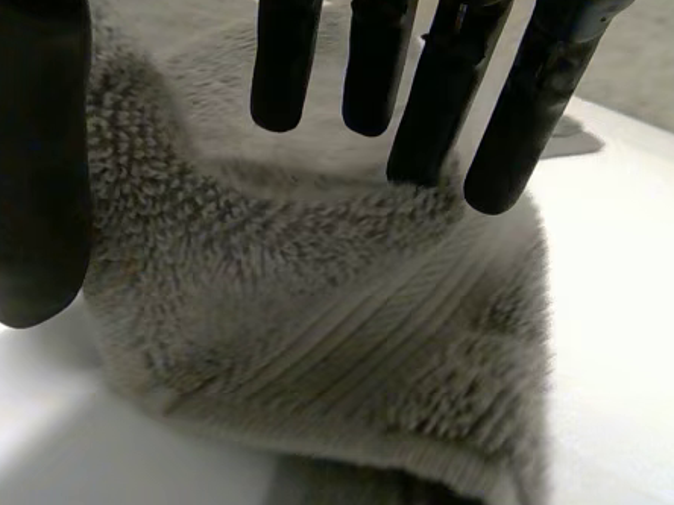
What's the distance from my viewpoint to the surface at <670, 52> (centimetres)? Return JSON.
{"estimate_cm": 57.1}
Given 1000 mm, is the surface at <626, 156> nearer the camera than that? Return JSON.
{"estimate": true}
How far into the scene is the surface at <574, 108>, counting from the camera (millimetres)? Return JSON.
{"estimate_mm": 573}
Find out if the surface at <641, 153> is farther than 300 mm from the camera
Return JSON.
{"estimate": true}
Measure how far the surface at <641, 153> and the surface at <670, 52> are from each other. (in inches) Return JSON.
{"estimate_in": 5.2}
